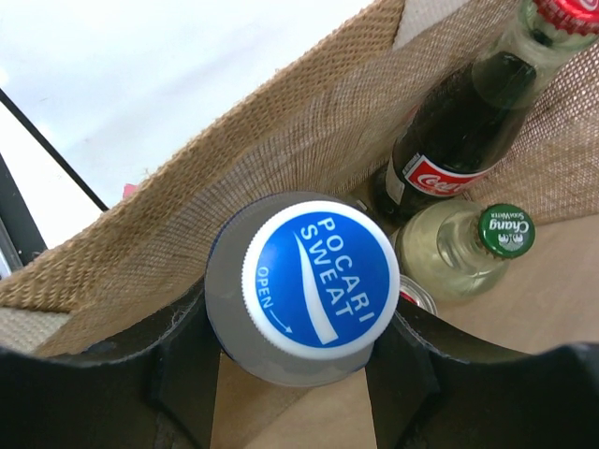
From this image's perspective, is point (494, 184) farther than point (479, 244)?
Yes

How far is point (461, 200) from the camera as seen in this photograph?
0.748 ft

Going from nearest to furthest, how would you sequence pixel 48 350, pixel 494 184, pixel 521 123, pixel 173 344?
pixel 173 344
pixel 48 350
pixel 521 123
pixel 494 184

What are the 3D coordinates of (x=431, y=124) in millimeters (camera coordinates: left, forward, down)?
(-71, 192, -53)

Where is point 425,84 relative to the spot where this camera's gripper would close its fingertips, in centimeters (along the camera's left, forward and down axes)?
(-6.1, 1.9, -8.6)

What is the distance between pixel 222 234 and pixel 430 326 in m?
0.062

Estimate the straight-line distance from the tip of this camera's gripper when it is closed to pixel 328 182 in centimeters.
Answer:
9.3

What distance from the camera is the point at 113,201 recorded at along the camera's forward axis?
313 mm

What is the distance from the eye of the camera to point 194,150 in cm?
9.2

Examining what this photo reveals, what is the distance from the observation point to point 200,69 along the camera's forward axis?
0.279m

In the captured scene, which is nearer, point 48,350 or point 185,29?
point 48,350

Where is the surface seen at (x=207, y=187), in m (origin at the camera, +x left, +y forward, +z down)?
(0.028, 0.115, -0.012)

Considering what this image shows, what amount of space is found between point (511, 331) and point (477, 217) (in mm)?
78

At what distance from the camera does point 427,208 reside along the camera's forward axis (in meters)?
0.237

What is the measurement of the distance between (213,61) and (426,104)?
0.170 meters

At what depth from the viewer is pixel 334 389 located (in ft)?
0.931

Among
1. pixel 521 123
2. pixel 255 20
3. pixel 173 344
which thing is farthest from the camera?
pixel 255 20

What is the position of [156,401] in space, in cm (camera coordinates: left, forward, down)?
(2.7, 7.1, 3.4)

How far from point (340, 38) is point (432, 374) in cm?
8.5

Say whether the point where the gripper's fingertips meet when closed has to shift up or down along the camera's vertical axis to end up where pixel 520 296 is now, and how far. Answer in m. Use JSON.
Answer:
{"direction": "down", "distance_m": 0.022}

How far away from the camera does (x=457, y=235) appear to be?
0.652 ft

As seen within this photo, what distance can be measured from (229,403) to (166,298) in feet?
0.558

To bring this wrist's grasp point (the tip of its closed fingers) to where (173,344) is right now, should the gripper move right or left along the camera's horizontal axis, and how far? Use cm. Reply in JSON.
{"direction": "left", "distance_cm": 2.5}

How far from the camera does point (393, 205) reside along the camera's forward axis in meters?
0.279

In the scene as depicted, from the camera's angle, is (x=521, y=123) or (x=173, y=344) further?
(x=521, y=123)

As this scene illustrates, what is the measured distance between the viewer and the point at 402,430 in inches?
3.33
